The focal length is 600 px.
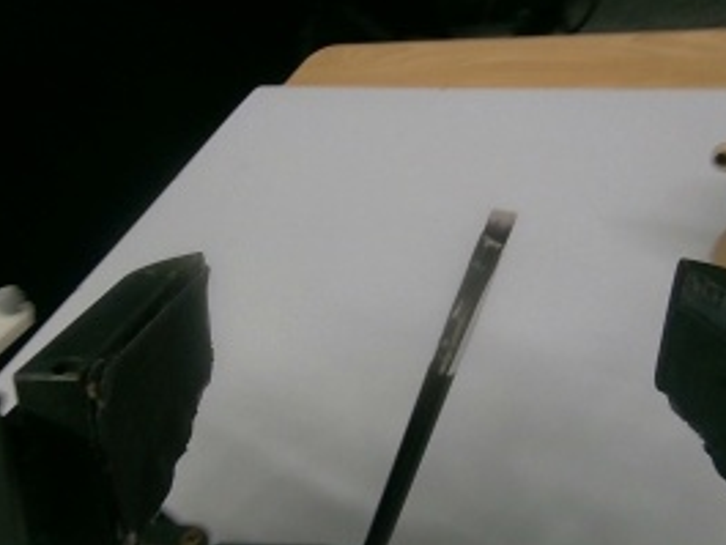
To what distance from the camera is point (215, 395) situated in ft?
1.102

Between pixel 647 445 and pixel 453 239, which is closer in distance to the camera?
pixel 647 445

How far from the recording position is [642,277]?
0.288m

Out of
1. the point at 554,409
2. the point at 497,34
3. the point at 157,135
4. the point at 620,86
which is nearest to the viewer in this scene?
the point at 554,409

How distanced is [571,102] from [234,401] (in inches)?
11.20

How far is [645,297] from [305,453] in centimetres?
18.0

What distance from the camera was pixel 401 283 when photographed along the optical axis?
0.340 meters

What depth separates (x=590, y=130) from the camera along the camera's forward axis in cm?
36.7

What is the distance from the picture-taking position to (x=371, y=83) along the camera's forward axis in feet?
1.737

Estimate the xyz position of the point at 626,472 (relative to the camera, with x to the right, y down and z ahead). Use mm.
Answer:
(105, 80, 235)

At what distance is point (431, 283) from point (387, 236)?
5.1 cm

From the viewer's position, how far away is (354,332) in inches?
12.97

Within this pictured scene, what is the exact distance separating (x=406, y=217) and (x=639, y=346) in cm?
16.0

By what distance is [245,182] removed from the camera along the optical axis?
0.462 m

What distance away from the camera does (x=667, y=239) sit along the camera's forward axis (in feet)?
0.973

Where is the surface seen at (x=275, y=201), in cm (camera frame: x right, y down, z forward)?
(-6.3, -5.2, 43.3)

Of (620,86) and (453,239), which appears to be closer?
(453,239)

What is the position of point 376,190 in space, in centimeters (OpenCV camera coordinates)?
(0.9, -5.6, 40.1)

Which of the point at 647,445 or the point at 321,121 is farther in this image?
the point at 321,121

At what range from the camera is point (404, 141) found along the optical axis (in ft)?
1.400

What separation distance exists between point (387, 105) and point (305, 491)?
0.985ft

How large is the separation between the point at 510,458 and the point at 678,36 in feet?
1.141

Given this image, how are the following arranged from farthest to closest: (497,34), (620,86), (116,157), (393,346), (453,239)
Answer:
(497,34), (116,157), (620,86), (453,239), (393,346)
